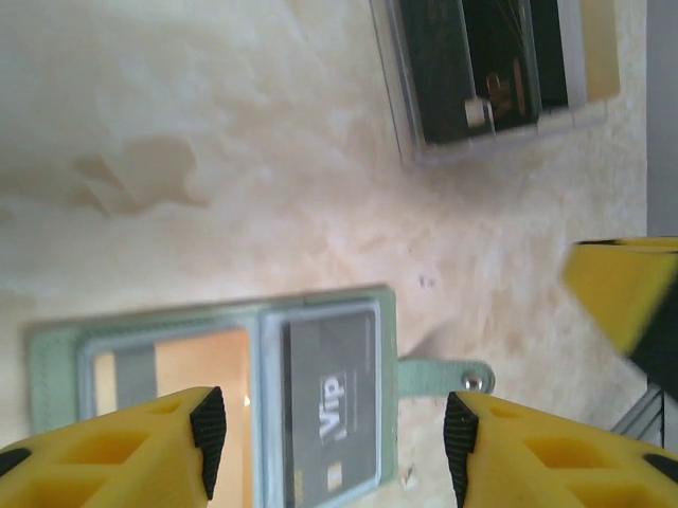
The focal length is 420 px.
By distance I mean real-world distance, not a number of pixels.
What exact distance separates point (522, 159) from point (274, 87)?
8.50 inches

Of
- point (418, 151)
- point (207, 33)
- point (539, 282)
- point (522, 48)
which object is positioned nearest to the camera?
point (207, 33)

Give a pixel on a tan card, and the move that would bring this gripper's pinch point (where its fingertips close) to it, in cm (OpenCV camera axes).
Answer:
(201, 370), offset (-4.8, 0.7, 5.7)

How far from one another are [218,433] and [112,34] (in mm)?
132

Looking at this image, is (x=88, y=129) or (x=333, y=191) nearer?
(x=88, y=129)

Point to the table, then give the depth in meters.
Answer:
(159, 106), 0.148 meters

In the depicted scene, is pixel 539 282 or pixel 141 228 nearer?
pixel 141 228

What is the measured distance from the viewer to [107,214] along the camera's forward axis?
139 mm

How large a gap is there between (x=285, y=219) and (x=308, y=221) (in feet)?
0.041

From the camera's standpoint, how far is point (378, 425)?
8.35 inches

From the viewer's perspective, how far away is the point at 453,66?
0.679 feet

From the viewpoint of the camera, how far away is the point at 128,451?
0.235 feet

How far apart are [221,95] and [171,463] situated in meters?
0.138

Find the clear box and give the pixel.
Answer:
[493, 74]

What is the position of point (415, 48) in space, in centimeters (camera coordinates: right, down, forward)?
(4.4, -11.0, 21.7)

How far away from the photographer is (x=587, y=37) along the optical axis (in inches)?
8.65

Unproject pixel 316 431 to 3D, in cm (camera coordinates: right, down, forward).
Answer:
(-0.7, 7.7, 18.4)

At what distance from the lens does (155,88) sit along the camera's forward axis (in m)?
0.147

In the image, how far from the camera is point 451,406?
0.294 feet

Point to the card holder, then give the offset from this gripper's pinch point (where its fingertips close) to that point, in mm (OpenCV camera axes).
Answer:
(48,370), offset (-89, 1, 34)

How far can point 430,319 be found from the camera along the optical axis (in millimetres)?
248
